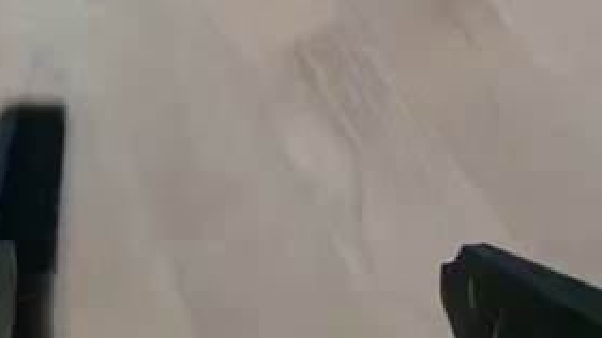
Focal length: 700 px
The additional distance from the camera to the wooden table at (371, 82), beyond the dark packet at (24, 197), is 3.9 centimetres.
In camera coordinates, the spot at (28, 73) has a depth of 24.9 centimetres.
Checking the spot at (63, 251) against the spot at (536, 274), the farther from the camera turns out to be the spot at (63, 251).
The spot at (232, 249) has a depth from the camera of 20.8 centimetres.
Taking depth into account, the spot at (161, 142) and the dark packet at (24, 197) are 4.9 centimetres apart.
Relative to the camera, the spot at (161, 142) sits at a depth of 23.2 centimetres.
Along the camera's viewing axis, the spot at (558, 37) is 26.5 centimetres out.
